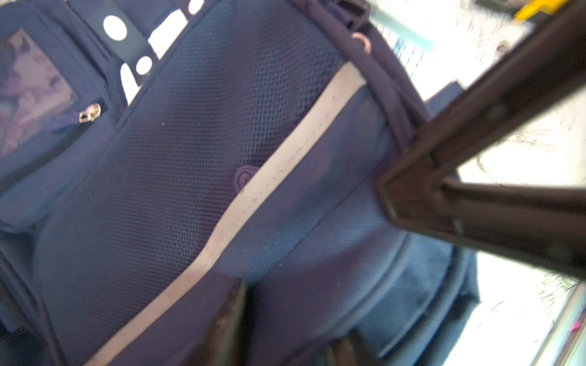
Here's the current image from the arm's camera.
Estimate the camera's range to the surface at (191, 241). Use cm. Around 10.9 centimetres.
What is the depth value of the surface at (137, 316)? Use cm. Around 11.9 centimetres.
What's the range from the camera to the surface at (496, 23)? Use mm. Around 271 millimetres.
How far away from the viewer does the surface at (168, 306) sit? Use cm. Around 11.2 centimetres.
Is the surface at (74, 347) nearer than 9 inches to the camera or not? Yes.
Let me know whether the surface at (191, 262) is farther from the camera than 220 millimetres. No.
